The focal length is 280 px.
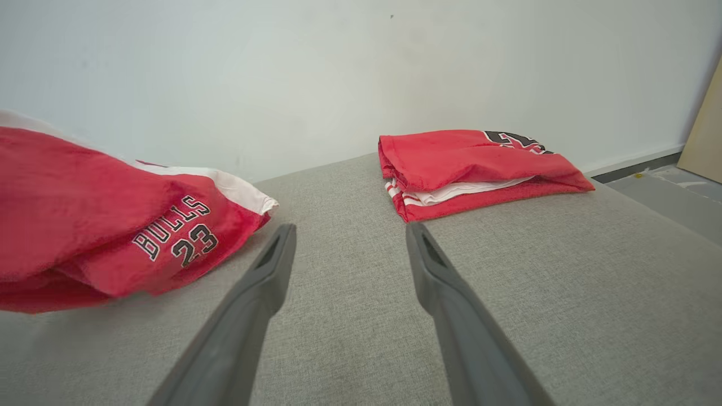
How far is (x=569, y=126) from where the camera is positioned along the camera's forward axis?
68.6 cm

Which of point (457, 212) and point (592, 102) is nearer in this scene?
point (457, 212)

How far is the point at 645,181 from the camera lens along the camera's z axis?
76.1cm

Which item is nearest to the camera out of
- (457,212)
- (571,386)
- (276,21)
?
(571,386)

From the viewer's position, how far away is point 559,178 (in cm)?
28.7

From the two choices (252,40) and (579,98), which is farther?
(579,98)

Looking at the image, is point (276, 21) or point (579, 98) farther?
point (579, 98)

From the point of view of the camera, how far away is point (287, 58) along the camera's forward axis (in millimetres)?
527

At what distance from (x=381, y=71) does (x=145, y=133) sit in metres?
0.490

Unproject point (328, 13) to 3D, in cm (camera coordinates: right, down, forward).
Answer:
(-5.9, -38.8, 50.4)

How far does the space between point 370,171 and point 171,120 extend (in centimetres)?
43.2

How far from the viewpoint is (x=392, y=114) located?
608 millimetres

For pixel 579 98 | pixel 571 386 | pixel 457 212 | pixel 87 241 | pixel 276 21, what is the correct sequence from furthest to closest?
pixel 579 98 > pixel 276 21 > pixel 457 212 > pixel 87 241 > pixel 571 386

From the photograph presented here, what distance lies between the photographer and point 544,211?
0.882 feet

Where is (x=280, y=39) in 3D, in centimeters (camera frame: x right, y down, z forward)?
(-14.9, -34.3, 51.0)

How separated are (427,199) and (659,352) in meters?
0.197

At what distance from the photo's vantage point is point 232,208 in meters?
0.273

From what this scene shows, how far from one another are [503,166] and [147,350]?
35.8 cm

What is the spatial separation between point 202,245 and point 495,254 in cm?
25.8

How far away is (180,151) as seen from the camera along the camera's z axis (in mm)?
571

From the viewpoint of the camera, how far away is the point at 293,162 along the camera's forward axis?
0.620 meters

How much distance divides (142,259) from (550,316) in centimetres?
30.4

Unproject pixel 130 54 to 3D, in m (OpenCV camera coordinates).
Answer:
(-0.413, -0.303, 0.481)
